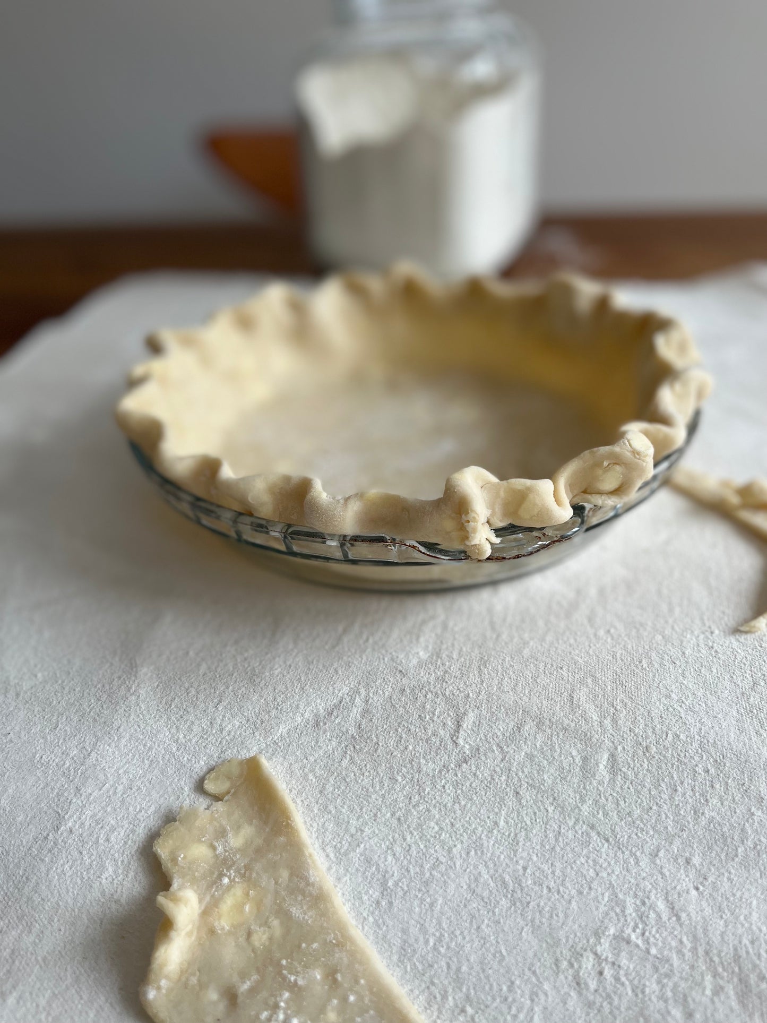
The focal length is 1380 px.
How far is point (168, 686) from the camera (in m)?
0.516
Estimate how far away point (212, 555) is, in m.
0.571
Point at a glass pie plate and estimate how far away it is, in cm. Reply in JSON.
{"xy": [404, 552], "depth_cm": 49.5}
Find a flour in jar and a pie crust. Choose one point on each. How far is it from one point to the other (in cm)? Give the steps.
Flour in jar: pixel (419, 161), depth: about 72.5 cm
Pie crust: pixel (419, 338), depth: about 67.3 cm
Difference in the image plane: about 10.0 cm
Depth difference = 72.5 - 67.3 = 5.2 cm
Straight-line distance = sqrt(difference in the image plane^2 + depth difference^2) = sqrt(10.0^2 + 5.2^2) = 11.3 cm
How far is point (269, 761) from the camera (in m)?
0.490
